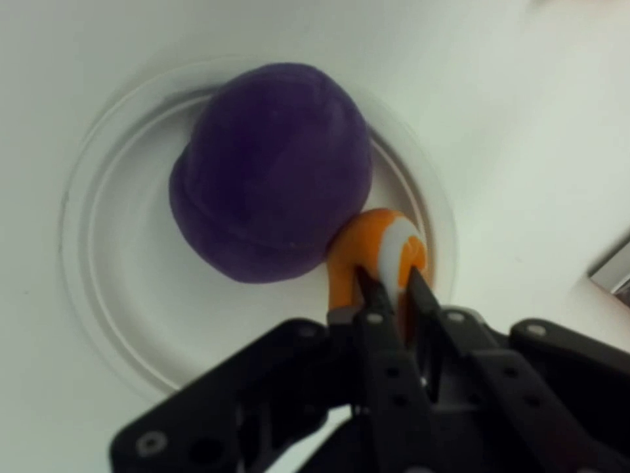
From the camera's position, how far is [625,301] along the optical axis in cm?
21.2

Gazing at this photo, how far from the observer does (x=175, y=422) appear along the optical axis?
8.9 cm

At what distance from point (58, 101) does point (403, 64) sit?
150 mm

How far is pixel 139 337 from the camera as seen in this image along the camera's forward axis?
241 millimetres

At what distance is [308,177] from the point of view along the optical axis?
0.158 m

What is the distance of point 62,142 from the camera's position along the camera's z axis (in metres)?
0.214

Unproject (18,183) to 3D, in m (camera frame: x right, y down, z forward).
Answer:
(-0.139, -0.025, 0.220)

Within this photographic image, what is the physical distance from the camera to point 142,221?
217 mm

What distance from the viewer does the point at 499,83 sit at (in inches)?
7.96

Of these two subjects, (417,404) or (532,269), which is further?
(532,269)

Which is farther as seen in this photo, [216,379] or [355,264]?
[355,264]

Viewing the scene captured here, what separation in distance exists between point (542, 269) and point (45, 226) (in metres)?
0.235

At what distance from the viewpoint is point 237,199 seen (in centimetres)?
15.8

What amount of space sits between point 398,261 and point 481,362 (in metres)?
0.059

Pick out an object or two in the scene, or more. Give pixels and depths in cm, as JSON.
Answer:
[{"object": "purple ball", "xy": [277, 170], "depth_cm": 15.5}, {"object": "plate", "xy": [136, 282], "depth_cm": 22.8}]

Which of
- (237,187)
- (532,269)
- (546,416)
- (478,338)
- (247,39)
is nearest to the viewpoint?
(546,416)

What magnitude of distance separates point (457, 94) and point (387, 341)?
13.0cm

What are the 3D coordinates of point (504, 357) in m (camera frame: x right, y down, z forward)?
(0.040, 0.026, 0.104)
